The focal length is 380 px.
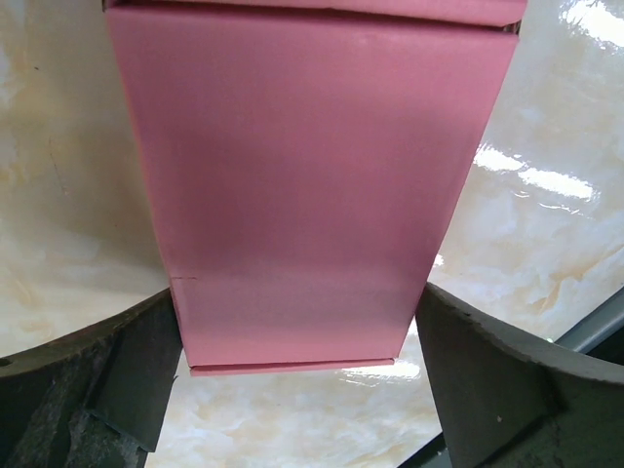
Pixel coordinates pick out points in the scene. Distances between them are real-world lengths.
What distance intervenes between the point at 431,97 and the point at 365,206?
0.031m

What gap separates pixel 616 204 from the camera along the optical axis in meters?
0.153

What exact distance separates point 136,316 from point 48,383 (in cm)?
3.7

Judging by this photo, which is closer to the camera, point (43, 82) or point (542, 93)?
point (43, 82)

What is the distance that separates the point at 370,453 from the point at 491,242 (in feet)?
0.693

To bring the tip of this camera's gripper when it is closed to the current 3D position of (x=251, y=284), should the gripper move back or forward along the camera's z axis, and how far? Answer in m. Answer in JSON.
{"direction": "back", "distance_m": 0.034}

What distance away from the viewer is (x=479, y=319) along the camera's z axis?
102 mm

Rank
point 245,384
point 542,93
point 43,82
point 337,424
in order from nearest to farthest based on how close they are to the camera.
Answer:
point 43,82 → point 542,93 → point 245,384 → point 337,424

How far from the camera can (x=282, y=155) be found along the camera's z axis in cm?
8.9

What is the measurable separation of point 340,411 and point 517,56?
0.688 feet

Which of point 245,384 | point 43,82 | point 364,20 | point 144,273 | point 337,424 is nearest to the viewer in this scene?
point 364,20

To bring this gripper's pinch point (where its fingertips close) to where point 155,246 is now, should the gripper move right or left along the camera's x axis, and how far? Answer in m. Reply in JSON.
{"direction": "left", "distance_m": 0.052}

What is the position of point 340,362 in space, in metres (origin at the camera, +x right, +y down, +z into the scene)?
(0.011, 0.049, 0.149)

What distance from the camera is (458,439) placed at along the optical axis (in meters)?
0.106

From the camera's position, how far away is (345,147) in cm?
8.9

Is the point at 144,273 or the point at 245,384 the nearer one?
the point at 144,273

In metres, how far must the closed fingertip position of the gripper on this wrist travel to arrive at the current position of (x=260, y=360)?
0.031

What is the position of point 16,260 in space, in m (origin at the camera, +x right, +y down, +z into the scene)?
(-0.103, 0.008, 0.131)

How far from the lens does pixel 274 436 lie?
0.247 metres

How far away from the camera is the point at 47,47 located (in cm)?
9.2

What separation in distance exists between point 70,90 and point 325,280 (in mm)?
87

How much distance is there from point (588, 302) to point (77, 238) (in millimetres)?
236

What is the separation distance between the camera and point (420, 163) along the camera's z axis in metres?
0.094

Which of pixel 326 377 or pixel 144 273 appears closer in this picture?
pixel 144 273

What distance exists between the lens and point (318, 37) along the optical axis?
7.3cm

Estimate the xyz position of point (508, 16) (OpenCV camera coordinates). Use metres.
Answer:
(0.039, -0.044, 0.075)

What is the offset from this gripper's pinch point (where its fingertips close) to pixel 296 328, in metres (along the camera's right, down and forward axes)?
(-0.001, 0.011, -0.017)
